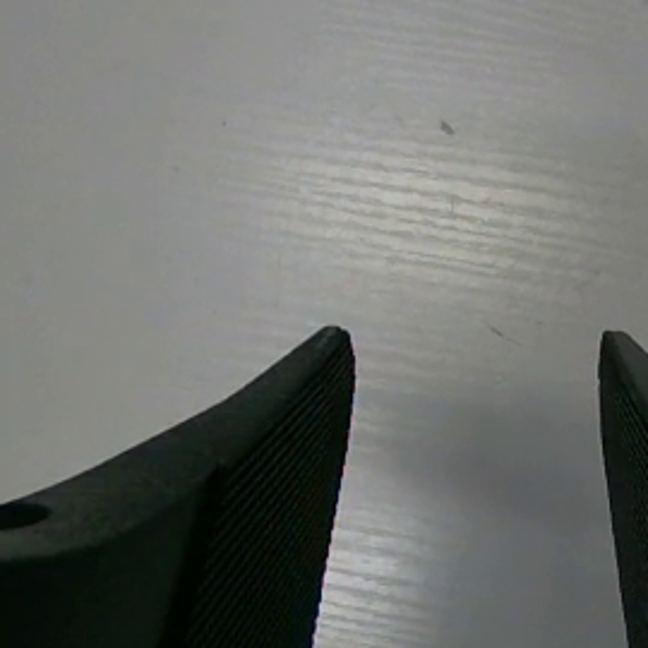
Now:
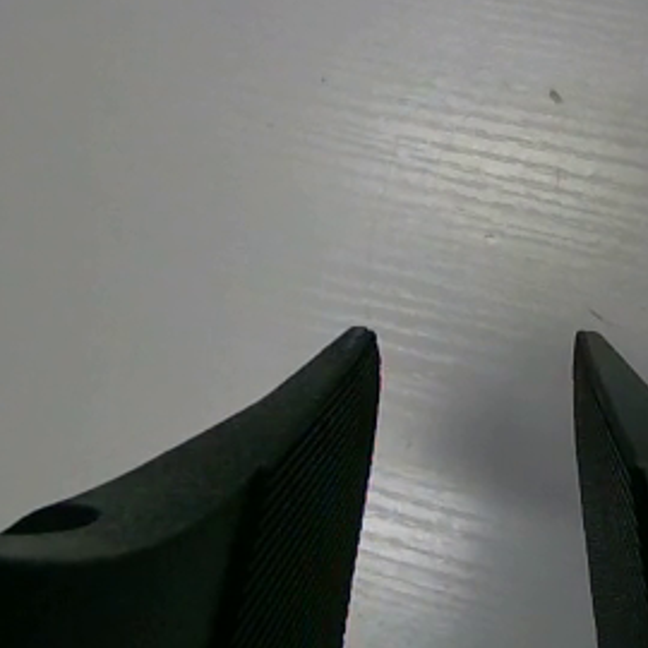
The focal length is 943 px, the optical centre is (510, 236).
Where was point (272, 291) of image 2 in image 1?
[184, 328]
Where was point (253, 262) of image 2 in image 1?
[164, 301]
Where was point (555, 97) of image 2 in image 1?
[447, 128]
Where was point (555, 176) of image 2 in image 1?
[450, 203]
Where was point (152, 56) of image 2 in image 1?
[57, 108]
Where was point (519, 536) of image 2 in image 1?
[435, 548]
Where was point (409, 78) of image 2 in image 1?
[307, 117]
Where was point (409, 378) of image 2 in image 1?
hidden
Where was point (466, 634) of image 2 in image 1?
out of view
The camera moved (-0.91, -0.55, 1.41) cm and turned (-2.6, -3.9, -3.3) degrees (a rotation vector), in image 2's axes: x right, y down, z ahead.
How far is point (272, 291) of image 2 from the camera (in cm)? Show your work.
In image 1: (184, 328)
Lens distortion: small
Without the rotation = (184, 328) rotated by (2.6, 3.9, 3.3) degrees = (252, 267)
Parallax in y = 267 - 291 = -24 px
Pixels from centre = 267 - 236 = 31 px
Depth = (focal length * move down - pixels from centre * move ahead) / parallax = (943 * (-0.55) - 31 * 1.41) / (-24) = (-518.65 - 43.71) / (-24) = -562.36 / (-24) = 23.4 cm
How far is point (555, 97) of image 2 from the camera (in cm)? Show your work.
In image 1: (447, 128)
Lens distortion: small
Without the rotation = (447, 128) rotated by (2.6, 3.9, 3.3) degrees = (519, 83)
Parallax in x = 519 - 555 = -36 px
Pixels from centre = 519 - 510 = 9 px
Depth = (focal length * move right - pixels from centre * move ahead) / parallax = (943 * (-0.91) - 9 * 1.41) / (-36) = (-858.13 - 12.69) / (-36) = -870.82 / (-36) = 24.2 cm
